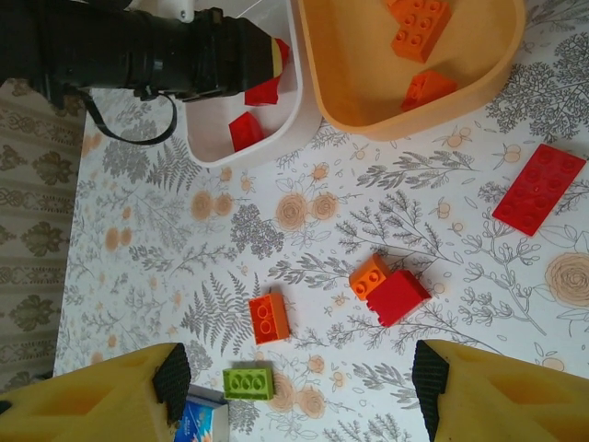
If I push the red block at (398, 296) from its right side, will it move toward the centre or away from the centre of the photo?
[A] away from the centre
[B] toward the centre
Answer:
B
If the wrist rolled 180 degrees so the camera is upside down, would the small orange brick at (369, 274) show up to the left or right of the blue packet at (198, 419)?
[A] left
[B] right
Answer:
A
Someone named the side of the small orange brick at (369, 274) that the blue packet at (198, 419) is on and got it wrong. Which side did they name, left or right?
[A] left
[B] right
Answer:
B
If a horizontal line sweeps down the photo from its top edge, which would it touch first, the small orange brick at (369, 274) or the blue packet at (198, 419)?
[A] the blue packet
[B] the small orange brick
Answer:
B
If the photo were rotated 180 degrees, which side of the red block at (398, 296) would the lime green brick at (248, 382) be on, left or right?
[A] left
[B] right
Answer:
B
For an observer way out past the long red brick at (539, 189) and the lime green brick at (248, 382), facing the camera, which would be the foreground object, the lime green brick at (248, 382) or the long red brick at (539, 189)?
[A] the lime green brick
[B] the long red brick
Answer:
A
